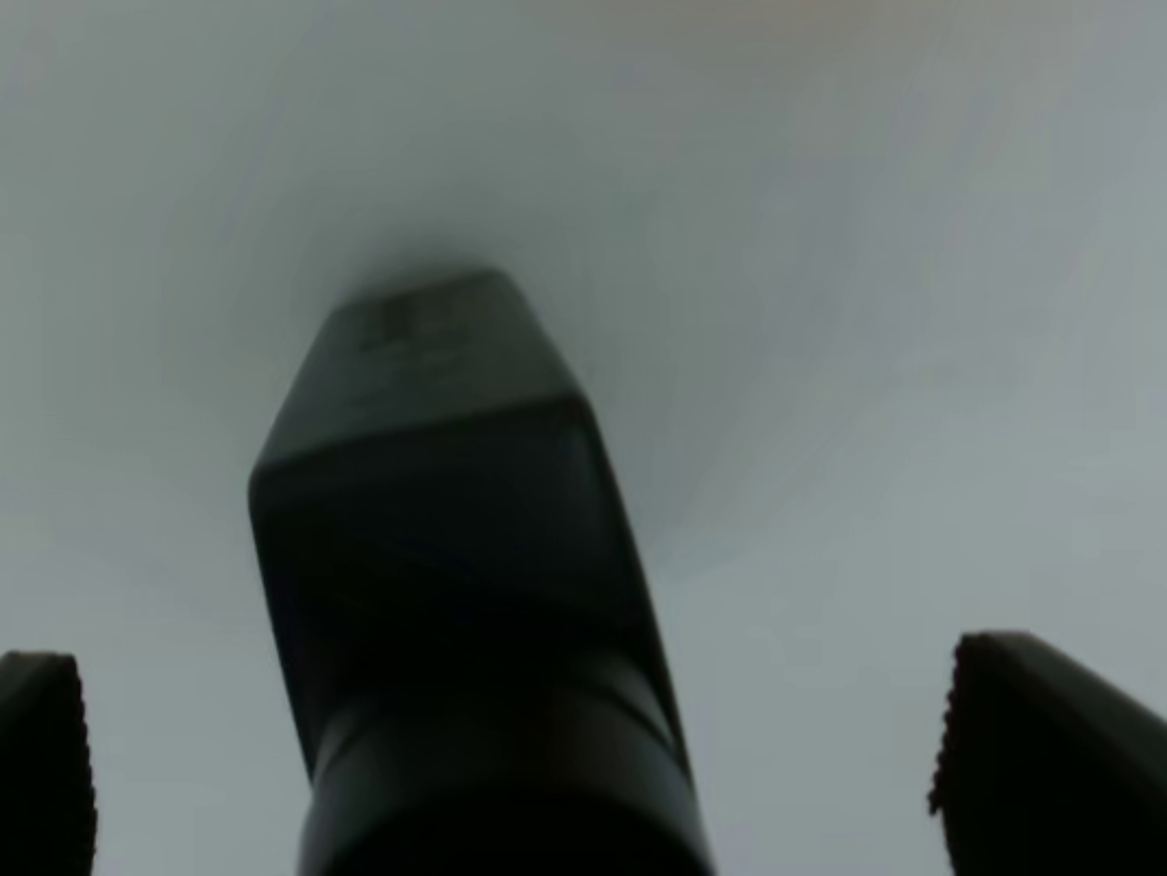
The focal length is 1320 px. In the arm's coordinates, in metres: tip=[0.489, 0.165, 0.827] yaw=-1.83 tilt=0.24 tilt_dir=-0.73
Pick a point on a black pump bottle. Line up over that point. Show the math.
Black pump bottle: at (462, 569)
Where the gripper would land: (520, 683)
Error right in the image ≈ -0.006 m
Error up in the image ≈ 0.013 m
Image right, in the arm's axes = (cos(yaw), sin(yaw)) = (cos(-1.83), sin(-1.83)) = (-0.256, -0.967)
Image up, in the arm's axes = (-sin(yaw), cos(yaw)) = (0.967, -0.256)
Move = error right · image right + error up · image up = -0.006 · (-0.256, -0.967) + 0.013 · (0.967, -0.256) = (0.014, 0.002) m
New position = tip + move = (0.489, 0.165) + (0.014, 0.002) = (0.503, 0.167) m
Length of the move = √(0.014² + 0.002²) = 0.014 m
Already lined up (within 0.02 m)? 0.014 < 0.02, so yes
